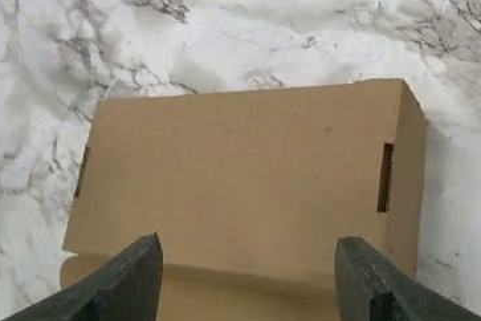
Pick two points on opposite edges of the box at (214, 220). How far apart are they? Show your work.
True size ≈ 18.5 cm
Edges: (72, 208), (416, 238)
Apparent size = √((416 - 72)² + (238 - 208)²) = 345 px
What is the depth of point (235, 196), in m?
0.244
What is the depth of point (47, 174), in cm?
39.1
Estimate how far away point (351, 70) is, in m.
0.297
